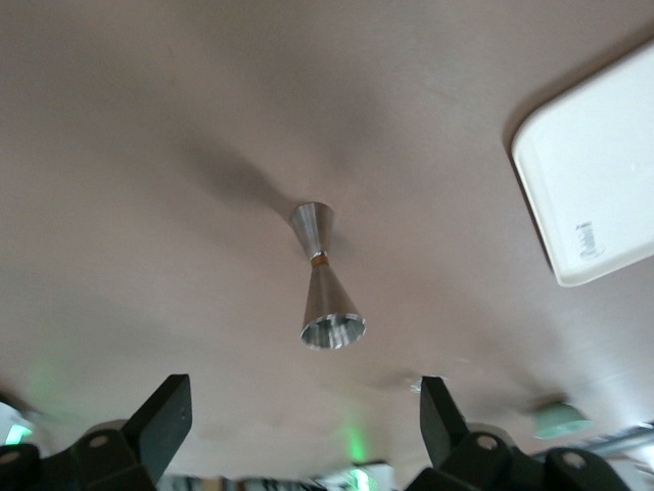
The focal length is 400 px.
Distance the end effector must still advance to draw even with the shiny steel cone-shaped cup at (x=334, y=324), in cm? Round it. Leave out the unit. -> 13
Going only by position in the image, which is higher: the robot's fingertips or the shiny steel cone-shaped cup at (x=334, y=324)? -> the shiny steel cone-shaped cup at (x=334, y=324)
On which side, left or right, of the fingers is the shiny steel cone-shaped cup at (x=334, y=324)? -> right
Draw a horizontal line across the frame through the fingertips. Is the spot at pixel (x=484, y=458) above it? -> no
